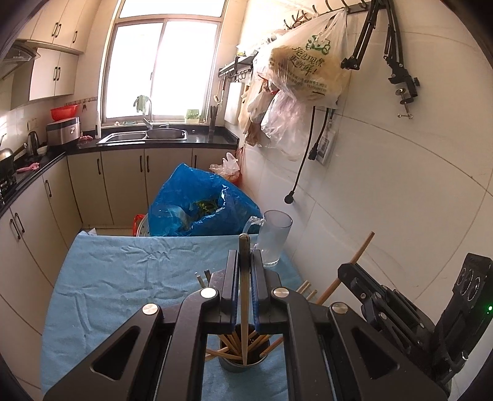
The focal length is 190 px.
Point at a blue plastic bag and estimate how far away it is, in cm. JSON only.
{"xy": [177, 212], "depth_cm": 76.4}
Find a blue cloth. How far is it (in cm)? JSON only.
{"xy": [108, 276], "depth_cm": 37.4}
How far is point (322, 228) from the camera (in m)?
0.59
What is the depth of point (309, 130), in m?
0.59
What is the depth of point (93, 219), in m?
1.31
